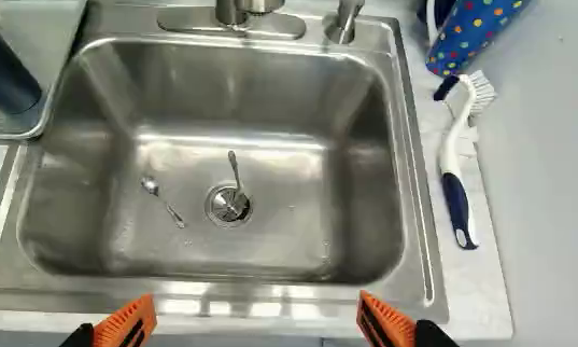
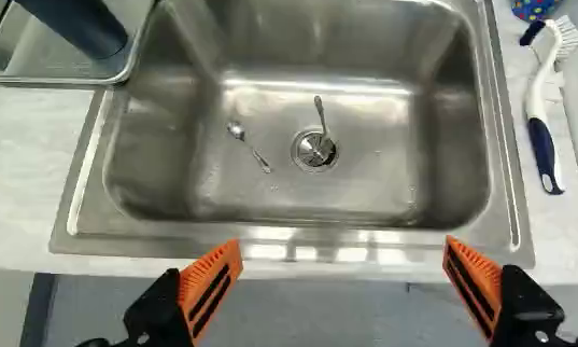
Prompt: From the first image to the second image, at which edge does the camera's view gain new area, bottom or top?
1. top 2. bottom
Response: 2. bottom

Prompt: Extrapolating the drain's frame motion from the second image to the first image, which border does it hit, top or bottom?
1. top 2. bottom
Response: 2. bottom

